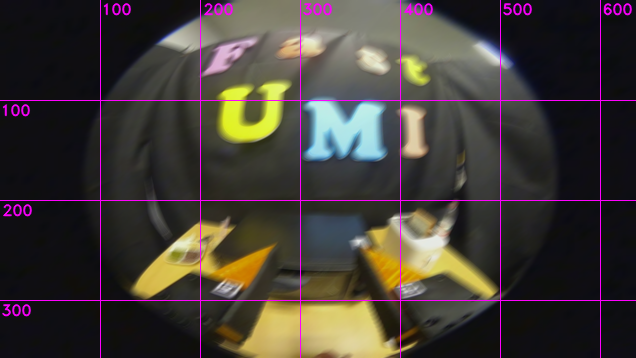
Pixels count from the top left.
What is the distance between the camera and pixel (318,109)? 61.5 cm
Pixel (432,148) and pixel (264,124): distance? 87.2 cm
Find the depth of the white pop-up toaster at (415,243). 32.8 cm
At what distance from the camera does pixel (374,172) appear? 70.7 cm
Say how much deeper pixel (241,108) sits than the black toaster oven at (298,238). 23.8 cm
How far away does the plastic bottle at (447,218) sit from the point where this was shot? 46.7 cm
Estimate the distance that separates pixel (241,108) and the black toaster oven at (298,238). 64.2 cm
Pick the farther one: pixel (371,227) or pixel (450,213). pixel (371,227)
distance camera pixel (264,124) 59.8 cm
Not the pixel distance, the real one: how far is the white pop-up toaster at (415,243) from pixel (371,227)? 44.6 cm
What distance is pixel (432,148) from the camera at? 72.3 cm
